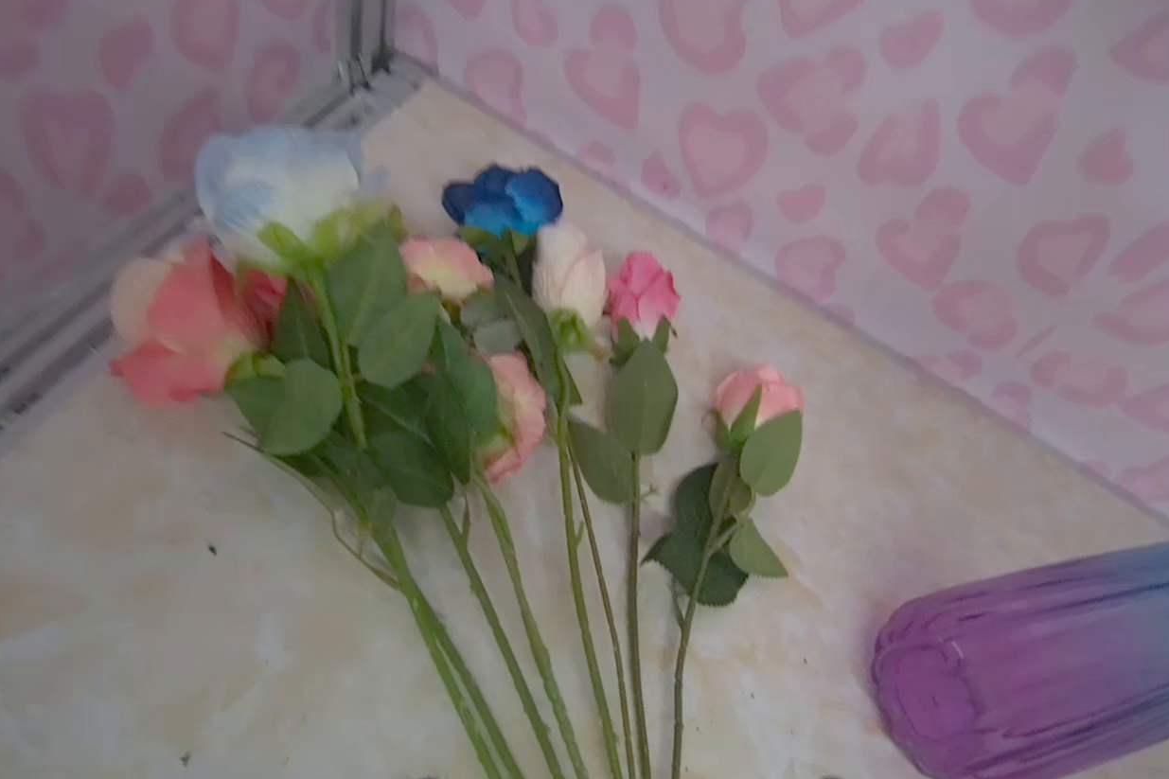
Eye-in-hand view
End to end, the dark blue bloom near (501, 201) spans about 7.8 cm.
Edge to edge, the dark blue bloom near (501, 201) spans 4.2 cm.
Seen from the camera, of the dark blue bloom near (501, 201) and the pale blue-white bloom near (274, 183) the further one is the dark blue bloom.
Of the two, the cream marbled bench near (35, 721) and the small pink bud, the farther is the small pink bud.
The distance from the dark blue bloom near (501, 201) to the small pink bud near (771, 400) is 20.8 cm.
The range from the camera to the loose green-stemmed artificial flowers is 33.5 cm.
